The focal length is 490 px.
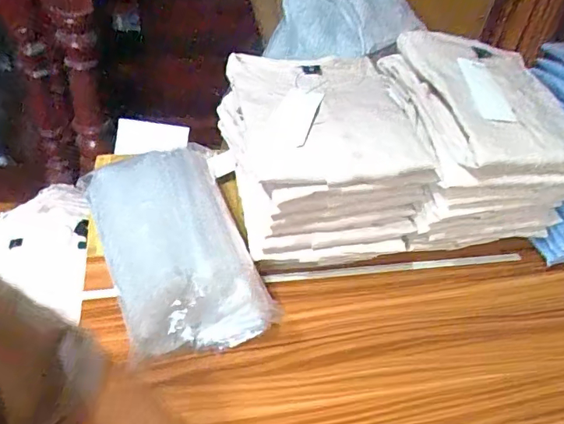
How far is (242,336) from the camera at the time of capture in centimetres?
58.0

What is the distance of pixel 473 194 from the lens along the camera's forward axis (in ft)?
1.97

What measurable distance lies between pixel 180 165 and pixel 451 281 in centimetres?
40.7

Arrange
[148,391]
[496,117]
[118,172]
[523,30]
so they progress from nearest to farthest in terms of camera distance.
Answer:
[148,391] → [496,117] → [118,172] → [523,30]

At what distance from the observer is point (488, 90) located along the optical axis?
62.7cm

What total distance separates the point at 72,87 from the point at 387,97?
130.0 cm

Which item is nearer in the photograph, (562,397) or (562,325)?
(562,397)

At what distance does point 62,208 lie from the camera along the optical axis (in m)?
1.08

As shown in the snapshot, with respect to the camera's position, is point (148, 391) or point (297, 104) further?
point (297, 104)

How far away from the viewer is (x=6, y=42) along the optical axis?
160.8 centimetres

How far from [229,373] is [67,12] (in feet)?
4.03

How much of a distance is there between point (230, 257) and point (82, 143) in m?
1.40

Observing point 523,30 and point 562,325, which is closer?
point 562,325

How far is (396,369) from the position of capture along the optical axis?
1.937 feet

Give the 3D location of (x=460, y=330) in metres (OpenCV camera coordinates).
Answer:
(0.229, 0.153, 0.637)

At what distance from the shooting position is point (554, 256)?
722mm

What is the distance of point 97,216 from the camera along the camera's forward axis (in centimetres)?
65.8

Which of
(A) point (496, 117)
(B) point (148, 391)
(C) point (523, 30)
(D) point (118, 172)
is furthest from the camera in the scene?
(C) point (523, 30)

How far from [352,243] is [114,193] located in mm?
316

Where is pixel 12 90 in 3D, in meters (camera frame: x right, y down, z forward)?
(-0.954, -0.431, 1.750)

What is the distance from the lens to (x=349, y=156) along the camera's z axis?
561mm

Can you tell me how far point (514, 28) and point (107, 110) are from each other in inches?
55.24

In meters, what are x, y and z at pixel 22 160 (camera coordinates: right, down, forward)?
(-0.997, -0.196, 1.900)
